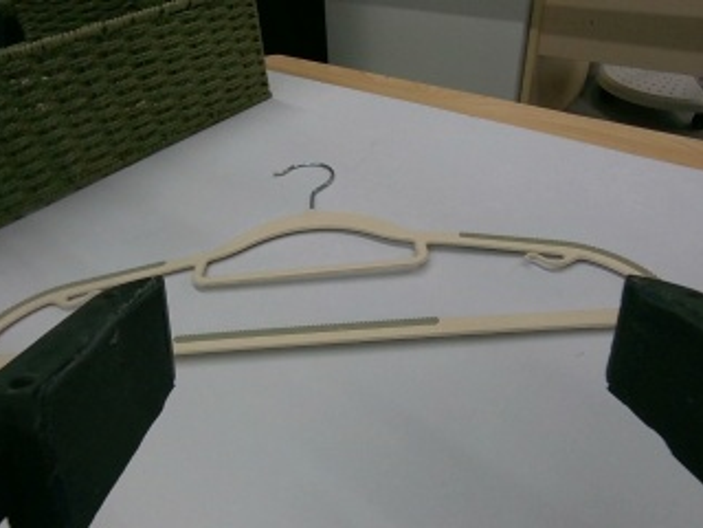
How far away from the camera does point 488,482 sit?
19.9 centimetres

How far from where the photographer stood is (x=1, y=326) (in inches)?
11.52

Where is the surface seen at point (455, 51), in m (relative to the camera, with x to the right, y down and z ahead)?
(0.326, -0.663, 1.492)

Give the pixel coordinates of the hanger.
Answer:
(321, 221)

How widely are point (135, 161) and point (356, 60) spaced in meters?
1.394

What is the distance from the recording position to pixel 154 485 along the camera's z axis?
0.210 m

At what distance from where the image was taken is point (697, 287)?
0.890ft

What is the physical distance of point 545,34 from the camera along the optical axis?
1366 mm

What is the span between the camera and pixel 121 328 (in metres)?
0.073

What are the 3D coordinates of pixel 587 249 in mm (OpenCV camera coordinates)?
(147, -9, 298)

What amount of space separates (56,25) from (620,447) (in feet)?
2.305

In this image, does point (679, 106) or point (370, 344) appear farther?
point (679, 106)

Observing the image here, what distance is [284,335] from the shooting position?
27.0cm

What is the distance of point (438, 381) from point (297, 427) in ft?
0.238

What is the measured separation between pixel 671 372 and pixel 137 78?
463 mm

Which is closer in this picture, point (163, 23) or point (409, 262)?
point (409, 262)

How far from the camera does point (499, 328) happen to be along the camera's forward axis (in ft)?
0.839

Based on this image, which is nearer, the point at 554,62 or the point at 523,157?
the point at 523,157
